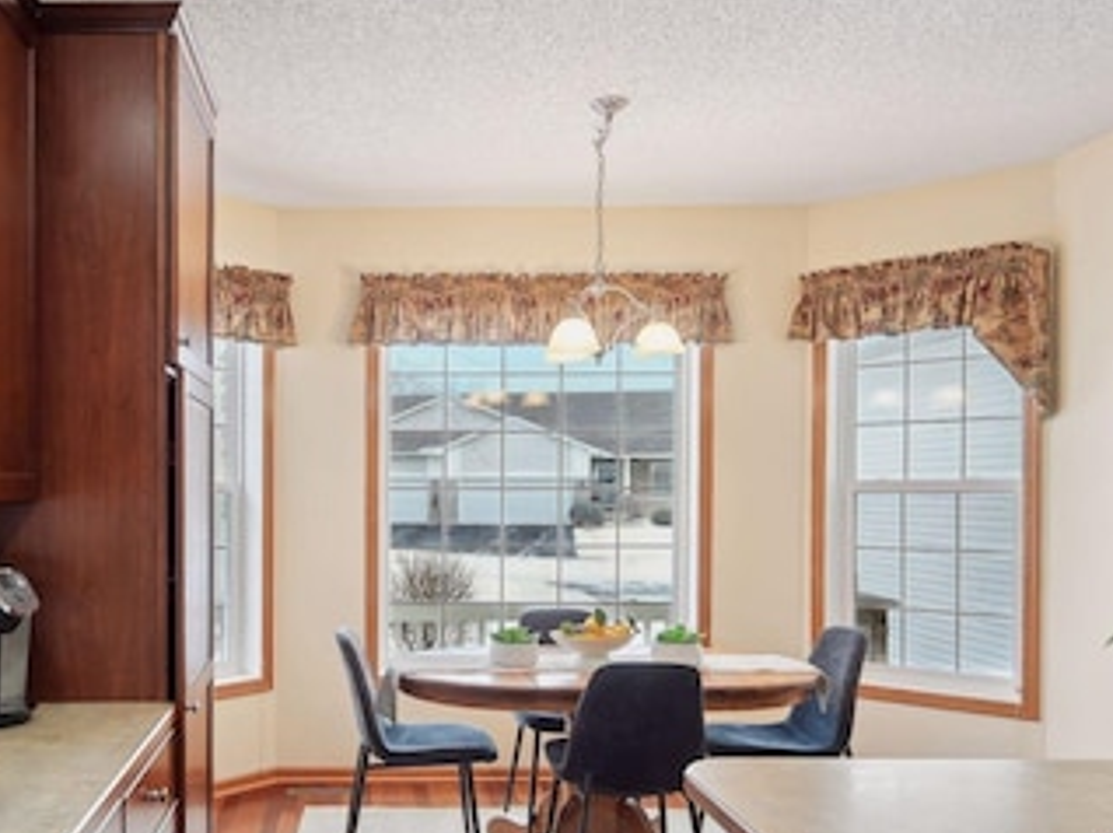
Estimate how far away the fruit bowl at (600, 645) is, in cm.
429.3
